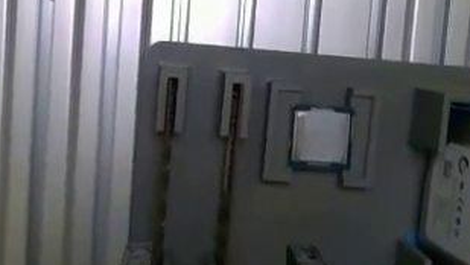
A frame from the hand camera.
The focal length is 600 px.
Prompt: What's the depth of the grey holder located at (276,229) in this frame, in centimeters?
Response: The depth is 35.8 centimeters.

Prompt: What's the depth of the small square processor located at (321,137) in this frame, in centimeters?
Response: The depth is 34.3 centimeters.

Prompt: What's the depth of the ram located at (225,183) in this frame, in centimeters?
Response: The depth is 35.1 centimeters.

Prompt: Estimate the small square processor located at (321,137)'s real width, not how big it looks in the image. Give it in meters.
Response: 0.033 meters, roughly.

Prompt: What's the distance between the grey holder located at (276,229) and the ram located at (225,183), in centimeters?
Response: It's about 4.2 centimeters.

